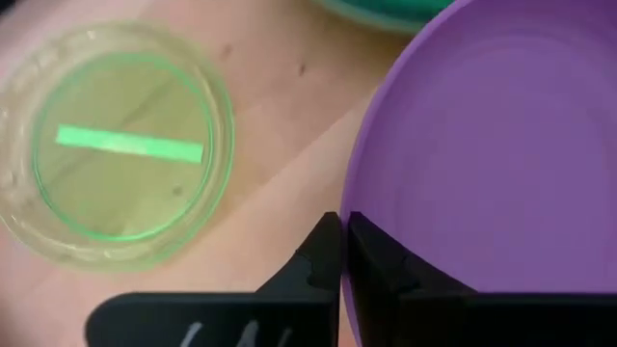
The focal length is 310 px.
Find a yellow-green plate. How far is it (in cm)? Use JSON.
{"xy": [115, 145], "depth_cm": 20.4}
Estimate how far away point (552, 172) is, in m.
0.134
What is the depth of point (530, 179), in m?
0.133
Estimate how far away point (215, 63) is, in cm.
20.6
